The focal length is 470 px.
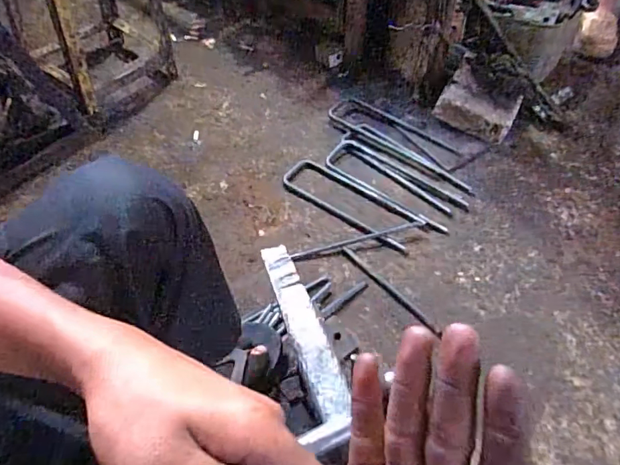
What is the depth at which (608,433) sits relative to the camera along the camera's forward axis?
2.741 ft

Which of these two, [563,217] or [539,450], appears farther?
[563,217]

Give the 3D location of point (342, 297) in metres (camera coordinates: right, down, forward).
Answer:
(0.070, 0.139, 1.001)

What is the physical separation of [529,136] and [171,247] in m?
1.198

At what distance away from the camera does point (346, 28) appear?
1.482 metres

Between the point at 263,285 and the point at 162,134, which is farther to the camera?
the point at 162,134

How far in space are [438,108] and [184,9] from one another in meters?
0.996

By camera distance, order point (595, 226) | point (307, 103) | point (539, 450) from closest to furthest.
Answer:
point (539, 450)
point (595, 226)
point (307, 103)

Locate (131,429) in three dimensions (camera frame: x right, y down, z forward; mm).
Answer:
(-77, 86, 204)

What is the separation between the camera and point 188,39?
1.645m

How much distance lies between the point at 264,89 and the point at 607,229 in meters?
1.030

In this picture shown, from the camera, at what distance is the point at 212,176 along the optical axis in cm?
121.9

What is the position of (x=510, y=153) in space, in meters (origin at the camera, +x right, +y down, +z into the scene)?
(0.536, -0.211, 1.256)

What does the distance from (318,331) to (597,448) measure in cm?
61.5

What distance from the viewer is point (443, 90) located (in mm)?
1288

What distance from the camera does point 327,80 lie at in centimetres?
144.2

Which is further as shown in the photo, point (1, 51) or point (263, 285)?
point (1, 51)

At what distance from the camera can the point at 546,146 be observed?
1279 millimetres

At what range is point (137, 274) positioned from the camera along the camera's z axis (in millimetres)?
346

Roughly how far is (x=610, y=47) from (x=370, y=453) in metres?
1.659

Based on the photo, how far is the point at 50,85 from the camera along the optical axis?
1.253 m

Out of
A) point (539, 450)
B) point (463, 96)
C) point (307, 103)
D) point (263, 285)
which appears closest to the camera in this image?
point (539, 450)

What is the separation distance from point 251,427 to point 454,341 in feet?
0.319
